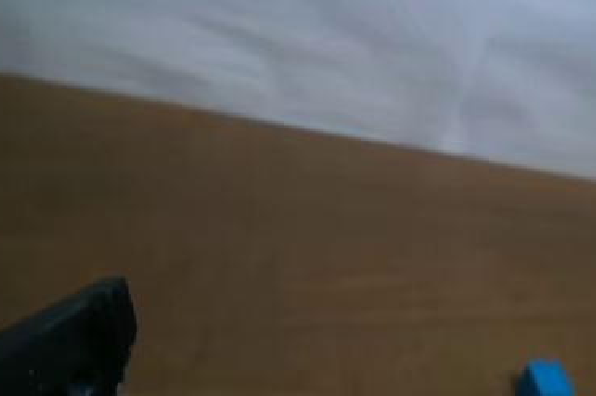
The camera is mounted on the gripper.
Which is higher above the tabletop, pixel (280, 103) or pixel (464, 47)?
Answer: pixel (464, 47)
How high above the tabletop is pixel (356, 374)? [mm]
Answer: 0
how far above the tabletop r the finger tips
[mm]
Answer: 238
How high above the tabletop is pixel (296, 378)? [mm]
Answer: 0
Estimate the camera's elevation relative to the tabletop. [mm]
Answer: 309
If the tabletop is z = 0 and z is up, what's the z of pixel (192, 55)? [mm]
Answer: 65
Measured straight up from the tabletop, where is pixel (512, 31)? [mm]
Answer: 187
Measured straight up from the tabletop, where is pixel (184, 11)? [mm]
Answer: 116
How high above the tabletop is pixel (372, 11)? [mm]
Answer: 168
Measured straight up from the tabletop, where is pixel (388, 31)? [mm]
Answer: 149
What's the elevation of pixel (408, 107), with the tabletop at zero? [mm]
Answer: 55
